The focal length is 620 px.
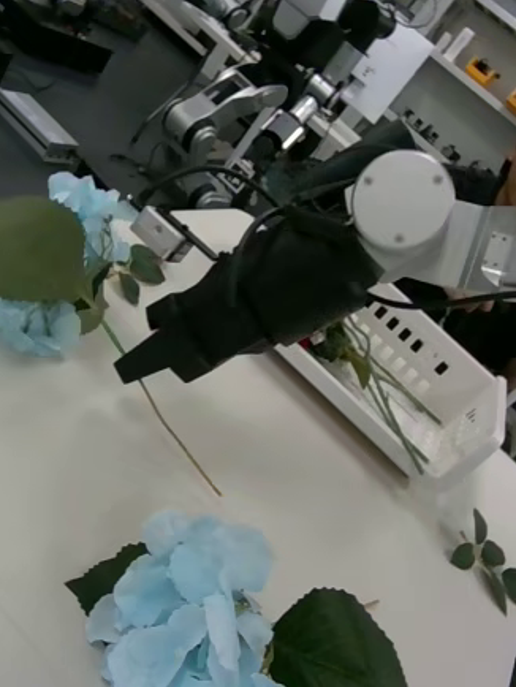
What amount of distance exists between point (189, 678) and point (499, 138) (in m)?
5.78

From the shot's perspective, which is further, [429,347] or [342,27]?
[342,27]

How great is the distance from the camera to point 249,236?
44.8cm

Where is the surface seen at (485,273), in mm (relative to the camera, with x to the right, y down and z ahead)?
(151, -47, 421)

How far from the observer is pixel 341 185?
428 mm

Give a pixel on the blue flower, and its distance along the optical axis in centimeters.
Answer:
(200, 659), 32.8 centimeters

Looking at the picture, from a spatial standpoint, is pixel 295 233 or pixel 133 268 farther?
pixel 133 268

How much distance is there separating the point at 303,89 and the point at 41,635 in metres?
2.21

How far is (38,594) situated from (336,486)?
36.5cm

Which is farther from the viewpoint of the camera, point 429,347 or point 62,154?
point 62,154

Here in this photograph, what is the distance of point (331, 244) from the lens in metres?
0.42

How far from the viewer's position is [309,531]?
1.882 ft

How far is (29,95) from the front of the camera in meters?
2.80

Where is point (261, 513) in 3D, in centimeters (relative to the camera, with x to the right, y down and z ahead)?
(0.3, 15.1, 54.8)

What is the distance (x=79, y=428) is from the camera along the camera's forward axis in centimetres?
48.4

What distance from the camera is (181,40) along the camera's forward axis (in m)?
5.80

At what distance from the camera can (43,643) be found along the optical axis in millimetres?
341

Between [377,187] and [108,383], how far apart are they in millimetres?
288
